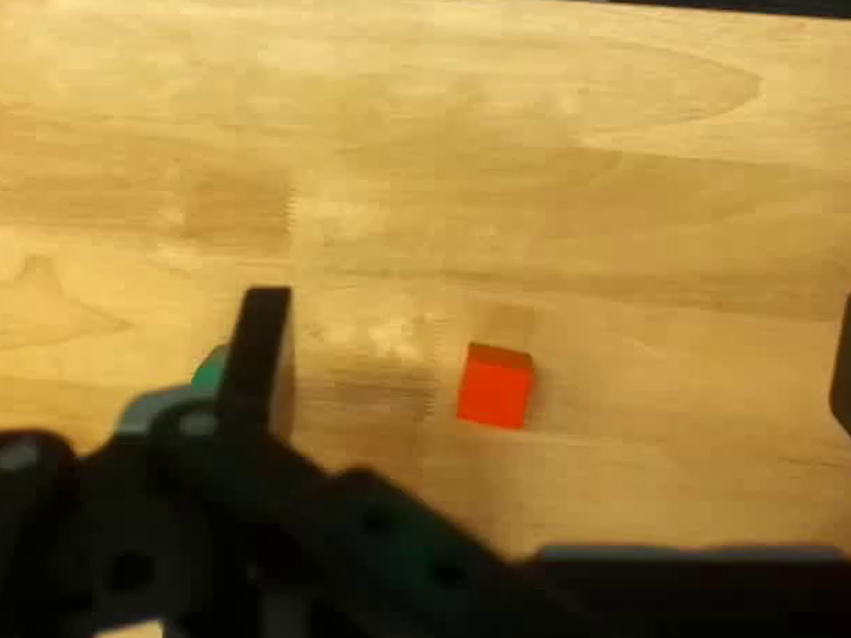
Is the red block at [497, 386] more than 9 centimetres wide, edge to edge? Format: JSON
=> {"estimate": false}
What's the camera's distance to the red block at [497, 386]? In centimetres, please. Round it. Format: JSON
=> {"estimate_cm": 50}
